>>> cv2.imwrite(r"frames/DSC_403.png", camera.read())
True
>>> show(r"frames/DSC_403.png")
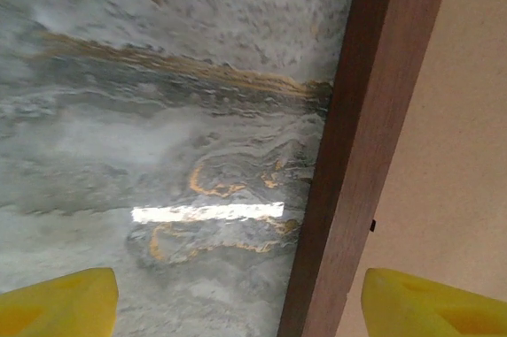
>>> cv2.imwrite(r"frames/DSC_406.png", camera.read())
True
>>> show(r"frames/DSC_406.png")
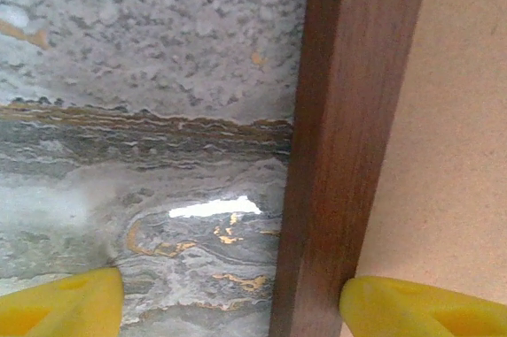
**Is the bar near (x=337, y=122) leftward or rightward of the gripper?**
Compared with the jaws, the bar near (x=337, y=122) is off to the right.

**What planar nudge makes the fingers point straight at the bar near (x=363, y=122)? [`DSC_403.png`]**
For a straight-on approach to the bar near (x=363, y=122), shift the end effector 33 millimeters to the right and 40 millimeters up.

